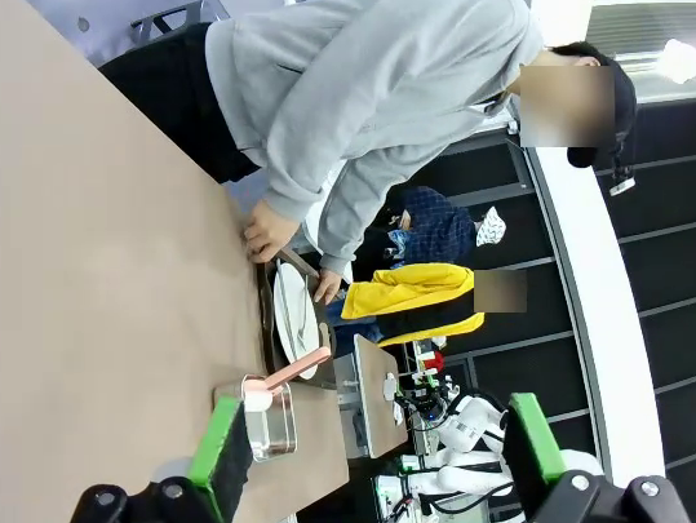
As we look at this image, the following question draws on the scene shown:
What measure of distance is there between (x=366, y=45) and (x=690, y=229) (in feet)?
16.408

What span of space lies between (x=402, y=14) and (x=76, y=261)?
0.610 m

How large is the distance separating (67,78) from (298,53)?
452mm

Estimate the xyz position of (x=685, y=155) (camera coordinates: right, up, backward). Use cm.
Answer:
(387.2, 126.6, -435.2)

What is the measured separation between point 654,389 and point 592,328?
91.7 cm

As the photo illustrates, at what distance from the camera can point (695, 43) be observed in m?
3.769

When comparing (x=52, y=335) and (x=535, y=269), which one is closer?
(x=52, y=335)

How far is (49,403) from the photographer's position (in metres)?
0.346

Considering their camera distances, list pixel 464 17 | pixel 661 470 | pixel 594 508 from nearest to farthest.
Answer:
pixel 594 508
pixel 464 17
pixel 661 470

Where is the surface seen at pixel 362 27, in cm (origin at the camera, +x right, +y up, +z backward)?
(2.0, 38.7, -71.3)

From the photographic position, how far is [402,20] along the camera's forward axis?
27.59 inches

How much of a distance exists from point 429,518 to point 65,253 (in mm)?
2640

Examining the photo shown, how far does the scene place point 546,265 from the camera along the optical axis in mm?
4855

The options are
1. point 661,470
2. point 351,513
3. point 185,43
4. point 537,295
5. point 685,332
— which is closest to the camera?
point 185,43

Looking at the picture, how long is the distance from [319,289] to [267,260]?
362 millimetres

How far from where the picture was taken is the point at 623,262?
4.241 meters

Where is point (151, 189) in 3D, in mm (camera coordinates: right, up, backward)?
(-266, 99, -595)

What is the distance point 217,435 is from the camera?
124mm

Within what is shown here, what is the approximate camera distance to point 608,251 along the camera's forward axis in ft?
14.202

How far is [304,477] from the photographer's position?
870 mm

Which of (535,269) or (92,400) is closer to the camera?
(92,400)

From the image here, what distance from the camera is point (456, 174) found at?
562.0 centimetres

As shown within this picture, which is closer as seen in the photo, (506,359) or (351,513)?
(351,513)
